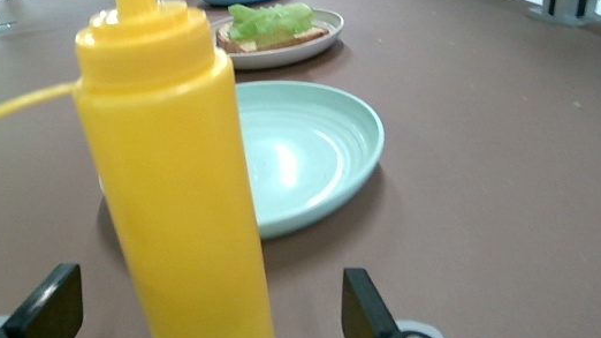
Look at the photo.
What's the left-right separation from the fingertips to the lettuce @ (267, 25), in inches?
Right 1.6 in.

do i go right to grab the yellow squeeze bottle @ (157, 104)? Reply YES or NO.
NO.

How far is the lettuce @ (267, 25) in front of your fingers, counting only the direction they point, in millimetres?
372 mm.

